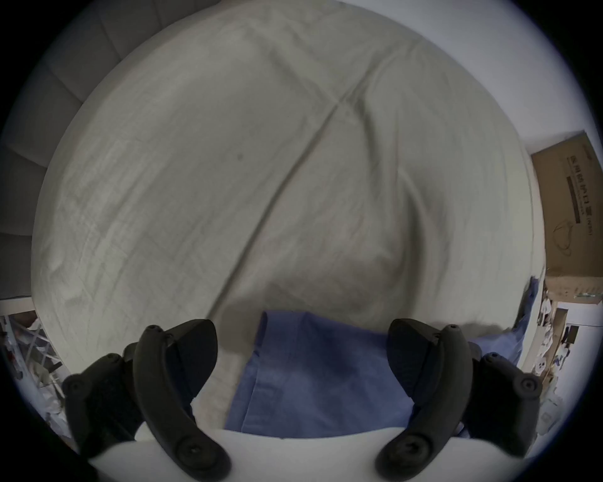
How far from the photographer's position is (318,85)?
120 mm

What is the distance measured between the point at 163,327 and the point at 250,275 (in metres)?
0.075

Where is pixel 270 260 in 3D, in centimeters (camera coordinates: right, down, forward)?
(-1.7, 1.0, 9.7)

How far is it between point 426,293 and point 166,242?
17.9 centimetres

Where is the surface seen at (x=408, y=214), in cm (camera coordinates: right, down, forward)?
(7.4, -1.9, 10.9)

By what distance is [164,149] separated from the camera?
98 millimetres

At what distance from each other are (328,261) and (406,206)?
6.8 cm

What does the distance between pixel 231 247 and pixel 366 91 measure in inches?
6.88

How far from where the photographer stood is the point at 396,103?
121 mm

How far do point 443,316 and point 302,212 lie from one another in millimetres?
138

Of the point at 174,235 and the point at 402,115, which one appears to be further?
the point at 402,115

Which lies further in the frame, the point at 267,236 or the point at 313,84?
the point at 313,84

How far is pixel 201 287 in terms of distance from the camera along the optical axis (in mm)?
92

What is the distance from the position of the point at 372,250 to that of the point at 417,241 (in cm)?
3.8

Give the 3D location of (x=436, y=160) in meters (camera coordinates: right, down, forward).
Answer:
(0.119, -0.072, 0.118)

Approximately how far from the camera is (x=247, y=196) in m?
0.103

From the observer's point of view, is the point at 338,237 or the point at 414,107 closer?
the point at 338,237

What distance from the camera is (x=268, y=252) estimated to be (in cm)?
9.8

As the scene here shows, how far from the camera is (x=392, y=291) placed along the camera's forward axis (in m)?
0.102

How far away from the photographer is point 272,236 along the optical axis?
0.099 metres

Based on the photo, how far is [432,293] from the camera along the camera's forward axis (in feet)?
0.347
